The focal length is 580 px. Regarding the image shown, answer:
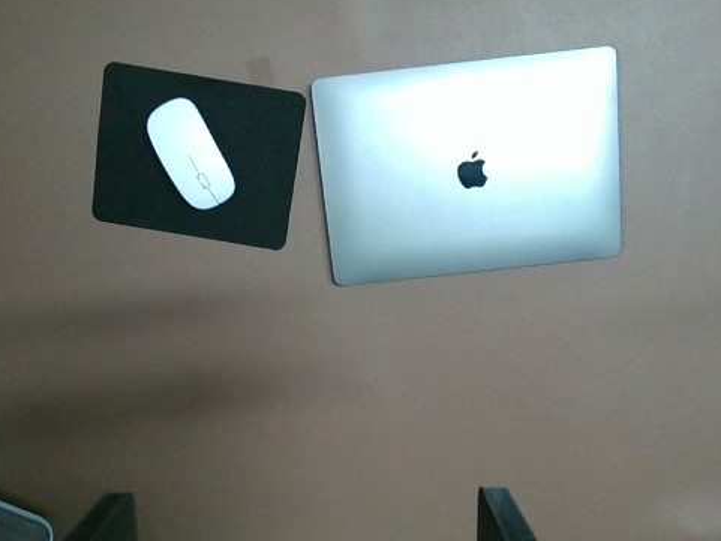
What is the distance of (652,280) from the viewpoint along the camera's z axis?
627 millimetres

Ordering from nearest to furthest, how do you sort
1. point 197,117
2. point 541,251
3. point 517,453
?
1. point 197,117
2. point 541,251
3. point 517,453

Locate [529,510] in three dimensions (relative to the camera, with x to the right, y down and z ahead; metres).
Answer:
(0.197, 0.279, 0.671)

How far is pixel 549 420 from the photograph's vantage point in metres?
0.653

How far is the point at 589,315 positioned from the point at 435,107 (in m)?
0.278

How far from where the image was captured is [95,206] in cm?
60.5

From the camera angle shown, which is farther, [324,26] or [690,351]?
[690,351]

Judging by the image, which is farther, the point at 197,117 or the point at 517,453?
the point at 517,453

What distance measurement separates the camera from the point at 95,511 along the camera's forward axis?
0.135 meters

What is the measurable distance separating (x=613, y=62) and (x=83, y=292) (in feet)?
1.972

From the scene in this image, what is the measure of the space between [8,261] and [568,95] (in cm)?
61.3

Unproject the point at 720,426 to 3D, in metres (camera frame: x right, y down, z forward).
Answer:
(0.406, 0.176, 0.657)

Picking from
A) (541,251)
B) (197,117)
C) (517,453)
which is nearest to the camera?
(197,117)

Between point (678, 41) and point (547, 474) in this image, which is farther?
point (547, 474)

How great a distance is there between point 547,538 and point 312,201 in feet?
1.567

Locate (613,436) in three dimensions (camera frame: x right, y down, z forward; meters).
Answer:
(0.287, 0.188, 0.657)

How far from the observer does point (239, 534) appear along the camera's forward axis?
672mm

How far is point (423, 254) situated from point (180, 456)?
359 millimetres

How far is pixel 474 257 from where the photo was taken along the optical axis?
61.6 cm

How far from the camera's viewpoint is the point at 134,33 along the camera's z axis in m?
0.576

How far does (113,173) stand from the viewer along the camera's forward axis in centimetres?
59.9

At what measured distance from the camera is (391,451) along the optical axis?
657mm

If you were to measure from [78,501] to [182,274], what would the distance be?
0.303 meters
